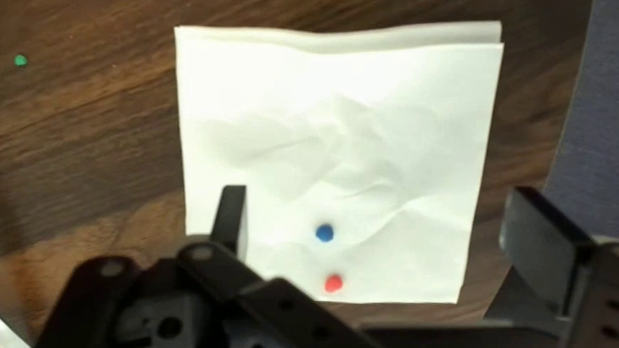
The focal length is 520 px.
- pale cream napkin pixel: <316, 106>
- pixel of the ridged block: not in the image
